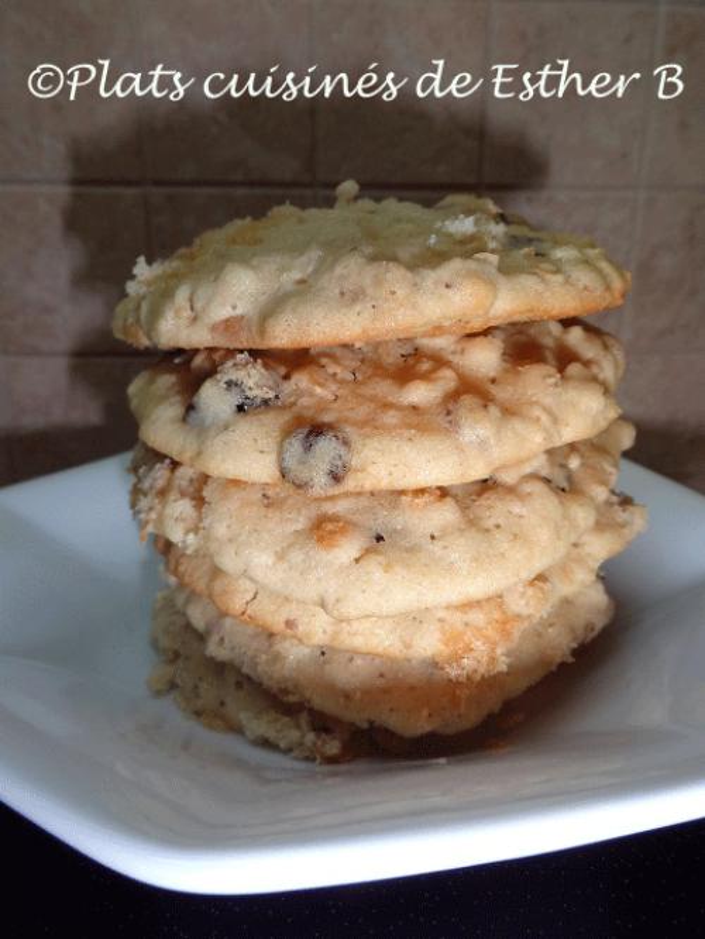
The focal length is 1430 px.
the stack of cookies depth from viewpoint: 7.7 inches
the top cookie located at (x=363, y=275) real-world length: 2.8 inches
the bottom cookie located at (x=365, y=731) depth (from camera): 8.6 inches
